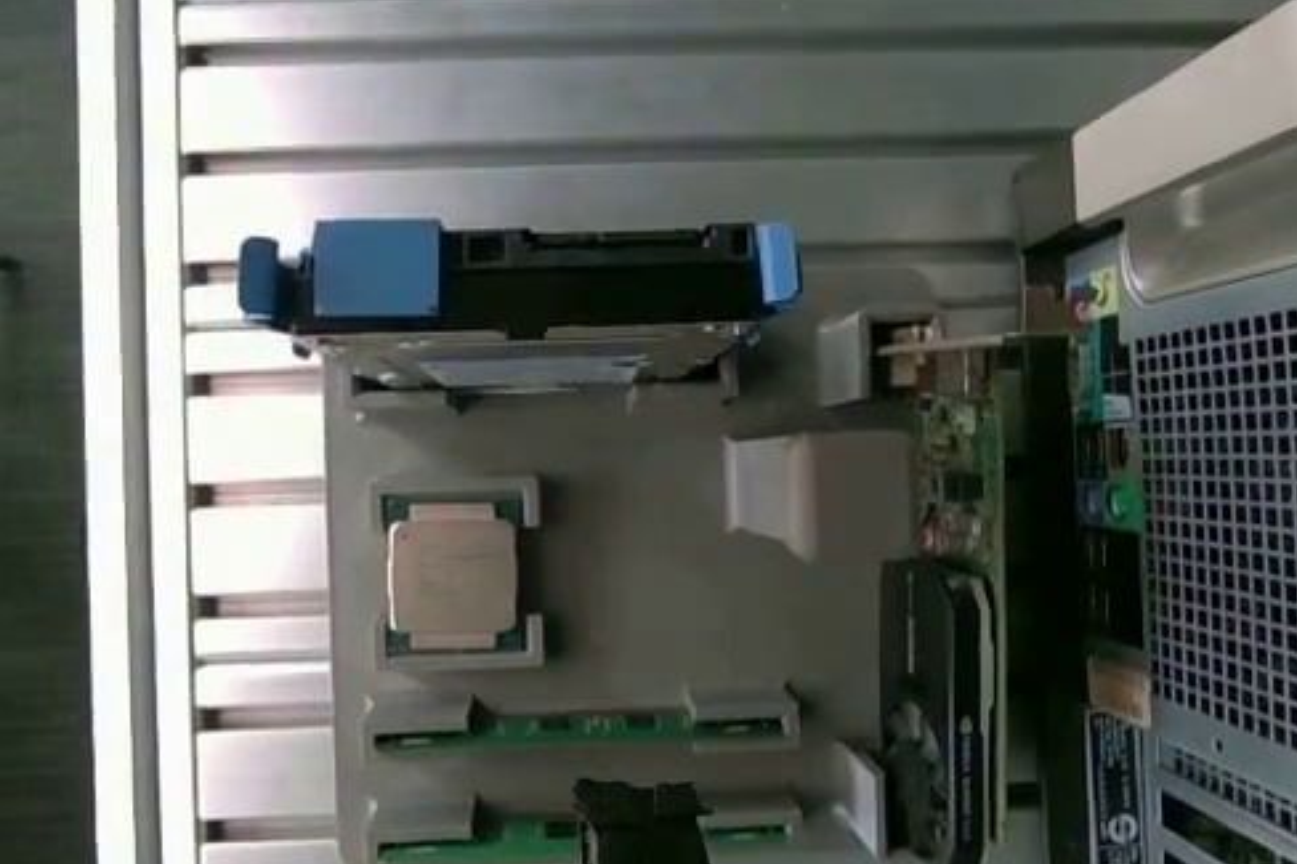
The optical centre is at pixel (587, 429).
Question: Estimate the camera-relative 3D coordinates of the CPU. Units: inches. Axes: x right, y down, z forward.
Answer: (-1.7, 1.9, 13.9)

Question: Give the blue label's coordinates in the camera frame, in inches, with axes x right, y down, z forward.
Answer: (-1.7, -1.3, 8.6)

